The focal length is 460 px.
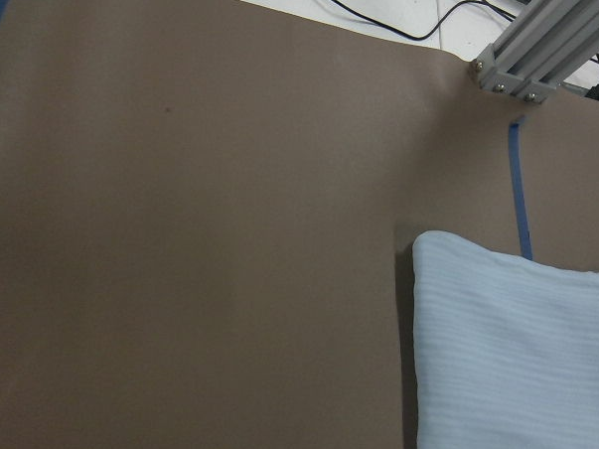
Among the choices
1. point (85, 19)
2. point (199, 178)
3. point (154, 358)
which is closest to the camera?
point (154, 358)

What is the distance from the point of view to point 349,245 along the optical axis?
31.2 centimetres

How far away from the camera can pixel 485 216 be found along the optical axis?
35.2 centimetres

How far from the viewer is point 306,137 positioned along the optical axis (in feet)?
1.100

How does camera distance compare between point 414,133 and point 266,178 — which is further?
point 414,133

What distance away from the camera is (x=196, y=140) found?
0.310 metres

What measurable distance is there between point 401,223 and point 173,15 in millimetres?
228

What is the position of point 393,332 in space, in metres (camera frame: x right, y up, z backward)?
(0.061, -0.070, -0.298)

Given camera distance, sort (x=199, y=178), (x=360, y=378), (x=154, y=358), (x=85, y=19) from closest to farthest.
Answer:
(x=154, y=358), (x=360, y=378), (x=199, y=178), (x=85, y=19)

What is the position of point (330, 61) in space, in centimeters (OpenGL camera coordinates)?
(2.5, 13.0, -36.8)

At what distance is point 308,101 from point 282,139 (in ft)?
0.136

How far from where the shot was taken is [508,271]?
33.9 centimetres

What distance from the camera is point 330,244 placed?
1.011 feet

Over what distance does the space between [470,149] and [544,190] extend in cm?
7.2

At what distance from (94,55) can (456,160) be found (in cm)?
27.6

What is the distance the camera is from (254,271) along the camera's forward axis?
28.8cm

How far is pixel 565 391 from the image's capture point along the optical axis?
0.315 meters

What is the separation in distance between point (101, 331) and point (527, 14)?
0.371m

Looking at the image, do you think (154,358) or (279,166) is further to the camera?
(279,166)

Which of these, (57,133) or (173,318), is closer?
(173,318)

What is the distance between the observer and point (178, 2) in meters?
0.349

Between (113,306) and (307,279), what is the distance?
0.378 feet

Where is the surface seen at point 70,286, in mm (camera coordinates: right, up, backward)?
(-127, -34, -256)
